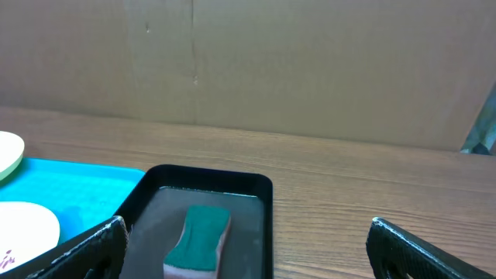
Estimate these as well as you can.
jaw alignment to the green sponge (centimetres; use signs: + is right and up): [-5.4, -14.6]
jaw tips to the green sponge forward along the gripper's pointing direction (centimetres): 11.2
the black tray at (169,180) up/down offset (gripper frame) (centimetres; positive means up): -15.3
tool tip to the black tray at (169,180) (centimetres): 32.5
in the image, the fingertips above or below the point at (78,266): above
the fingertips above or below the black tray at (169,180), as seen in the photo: below
